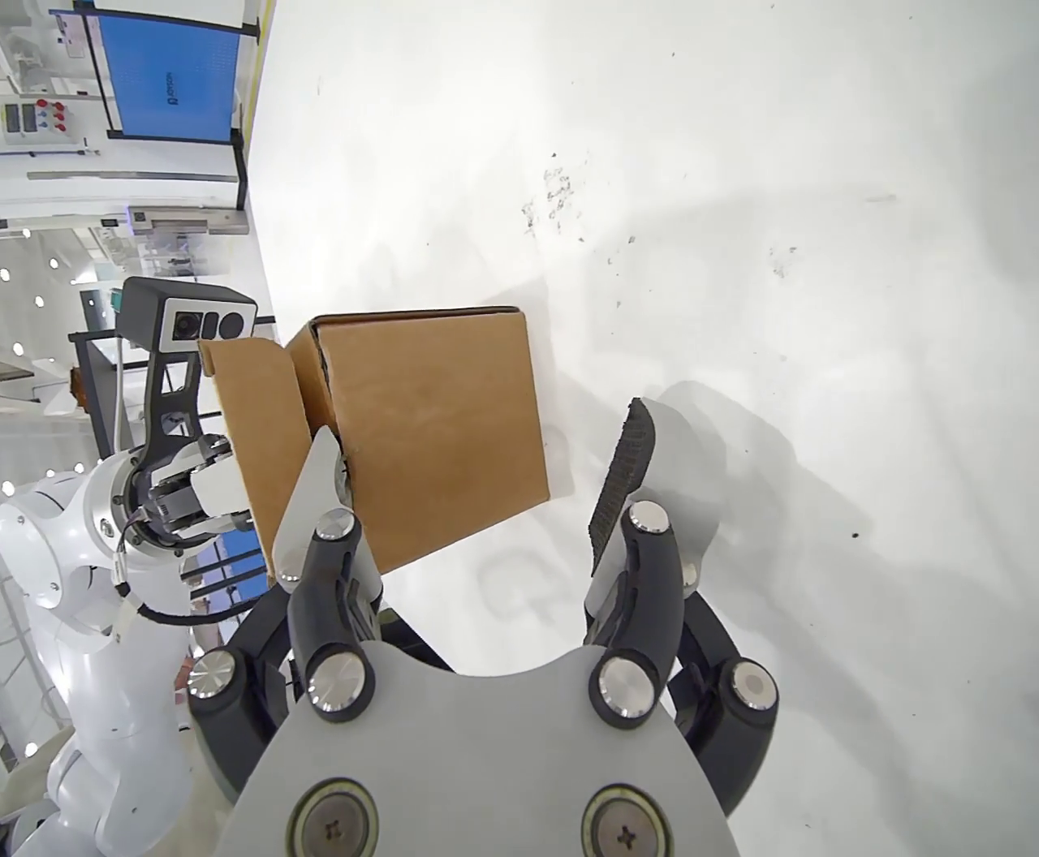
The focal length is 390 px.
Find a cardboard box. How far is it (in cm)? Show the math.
Pixel: (427, 400)
Endpoints: (238, 460), (538, 418)
Span in pixels = sqrt((538 - 238)^2 + (460 - 418)^2) = 303 px
Physical span: about 10.6 cm
Depth = focal length * physical span / span in pixels = 390 * 10.6 / 303 = 13.6 cm
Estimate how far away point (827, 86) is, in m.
0.07
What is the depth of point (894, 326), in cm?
6.9
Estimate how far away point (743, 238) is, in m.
0.09
